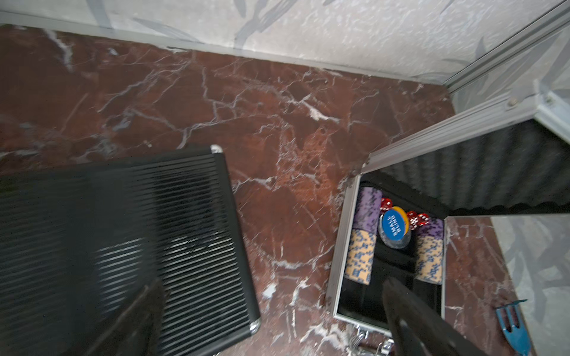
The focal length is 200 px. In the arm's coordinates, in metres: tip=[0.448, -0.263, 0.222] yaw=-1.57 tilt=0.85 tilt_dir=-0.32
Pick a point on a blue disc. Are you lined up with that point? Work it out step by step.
Blue disc: at (392, 227)
Where the gripper would land if lowered vertically: (241, 266)
Offset right in the image: about 0.257 m
Offset up in the image: about 0.049 m
Image right, in the arm's axes = (cos(yaw), sin(yaw)) = (cos(-1.57), sin(-1.57)) = (0.001, -1.000)
Image up, in the arm's axes = (-sin(yaw), cos(yaw)) = (1.000, 0.001)
Move = offset right * image right + offset up * image up = 0.257 * (0.001, -1.000) + 0.049 * (1.000, 0.001) = (0.049, -0.257) m
Target = tip + move = (0.448, -0.263) + (0.049, -0.257) = (0.497, -0.520) m
Length of the move = sqrt(0.049^2 + (-0.257)^2) = 0.262 m
Lined up (within 0.02 m)? 0.262 >= 0.02, so no
